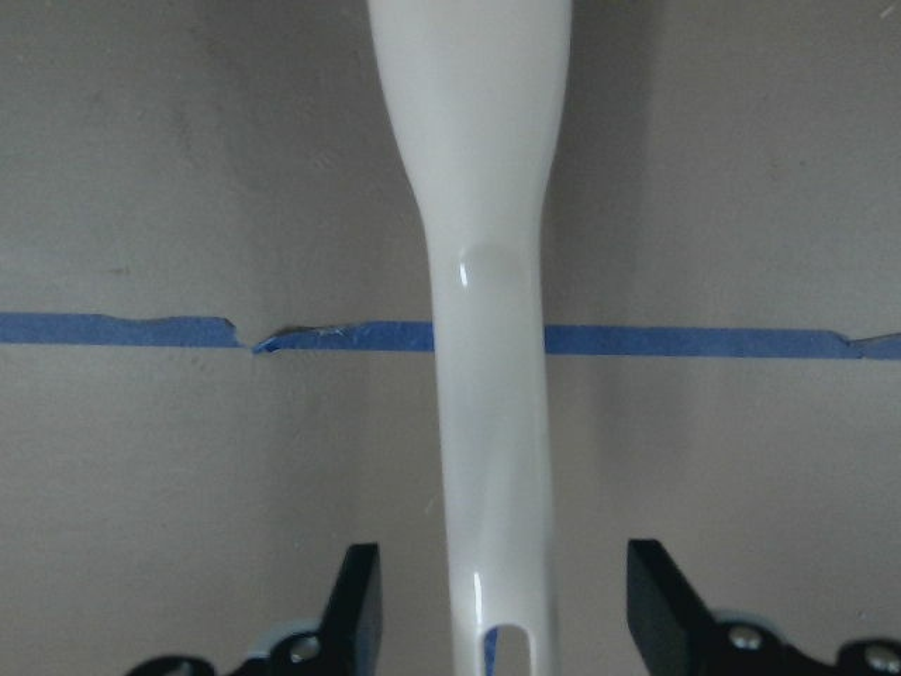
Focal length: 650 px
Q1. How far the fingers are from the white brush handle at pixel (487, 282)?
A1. The Euclidean distance from the gripper fingertips to the white brush handle at pixel (487, 282) is 7.5 centimetres.

